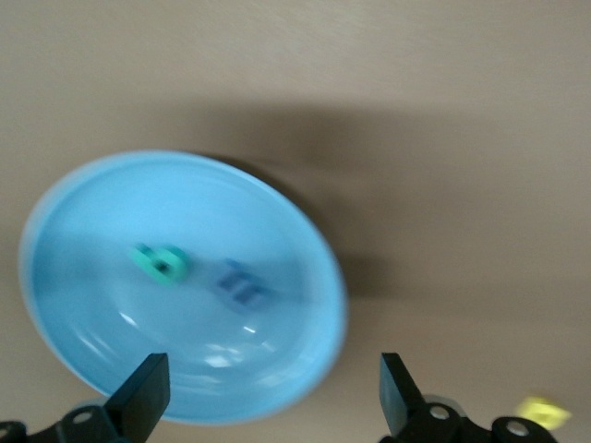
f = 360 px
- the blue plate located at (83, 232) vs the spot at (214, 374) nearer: blue plate located at (83, 232)
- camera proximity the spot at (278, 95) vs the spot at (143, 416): spot at (143, 416)
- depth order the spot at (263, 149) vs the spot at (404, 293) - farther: spot at (404, 293)
